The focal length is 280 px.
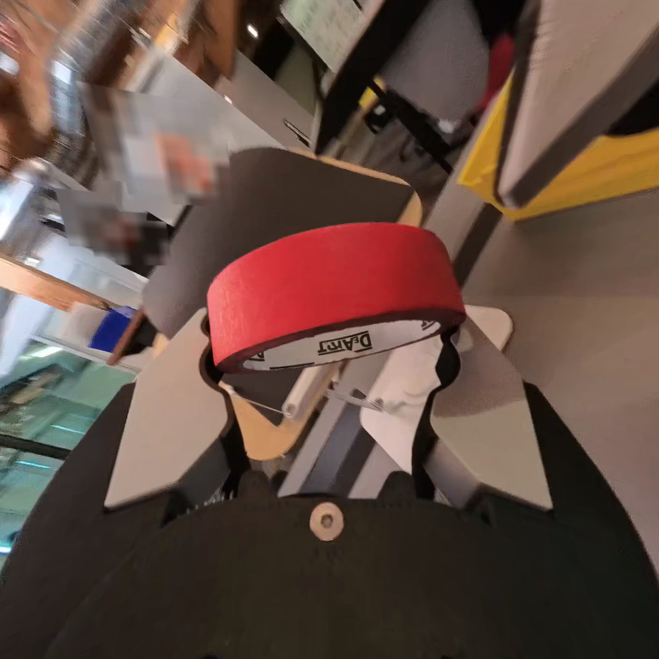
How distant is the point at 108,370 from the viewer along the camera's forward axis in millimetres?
4188

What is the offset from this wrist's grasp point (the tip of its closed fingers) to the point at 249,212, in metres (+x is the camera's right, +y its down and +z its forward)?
(-0.104, -0.137, 0.209)

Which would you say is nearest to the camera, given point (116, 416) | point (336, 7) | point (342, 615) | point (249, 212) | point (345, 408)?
point (342, 615)

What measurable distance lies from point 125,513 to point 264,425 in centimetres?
25.0

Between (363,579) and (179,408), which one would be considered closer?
(363,579)

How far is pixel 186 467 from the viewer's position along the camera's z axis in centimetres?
6.1

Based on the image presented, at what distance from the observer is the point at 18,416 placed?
3726 mm

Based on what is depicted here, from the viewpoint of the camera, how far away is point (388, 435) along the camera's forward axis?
0.384m

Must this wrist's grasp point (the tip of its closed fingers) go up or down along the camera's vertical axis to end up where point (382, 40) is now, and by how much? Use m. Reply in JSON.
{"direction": "up", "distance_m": 0.092}

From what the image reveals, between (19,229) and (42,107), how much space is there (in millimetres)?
1612

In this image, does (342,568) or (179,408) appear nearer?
(342,568)

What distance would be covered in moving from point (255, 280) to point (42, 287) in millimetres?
2863

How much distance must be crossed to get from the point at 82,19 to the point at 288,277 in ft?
11.936

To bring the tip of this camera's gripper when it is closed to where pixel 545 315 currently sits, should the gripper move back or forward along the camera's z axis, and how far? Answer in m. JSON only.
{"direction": "forward", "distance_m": 0.137}

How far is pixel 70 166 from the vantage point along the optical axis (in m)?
2.654

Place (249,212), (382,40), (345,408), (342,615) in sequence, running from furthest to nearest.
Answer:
(345,408), (249,212), (382,40), (342,615)

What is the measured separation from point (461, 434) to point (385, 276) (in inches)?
1.72

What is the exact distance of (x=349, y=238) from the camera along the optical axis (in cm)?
7.1

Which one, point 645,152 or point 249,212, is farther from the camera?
point 249,212

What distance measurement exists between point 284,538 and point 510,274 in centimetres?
39.5

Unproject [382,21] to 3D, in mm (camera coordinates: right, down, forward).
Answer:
(19, -110, 99)

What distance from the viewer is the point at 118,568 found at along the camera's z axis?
0.144 feet

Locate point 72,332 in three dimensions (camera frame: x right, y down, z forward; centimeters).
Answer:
(-117.1, 1.2, 126.0)

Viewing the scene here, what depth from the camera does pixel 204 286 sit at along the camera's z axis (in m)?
0.362

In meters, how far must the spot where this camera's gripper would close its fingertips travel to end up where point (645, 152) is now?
0.305

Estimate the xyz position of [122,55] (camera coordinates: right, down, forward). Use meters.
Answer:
(-2.278, -3.013, 3.036)

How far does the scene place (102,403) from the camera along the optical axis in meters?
4.339
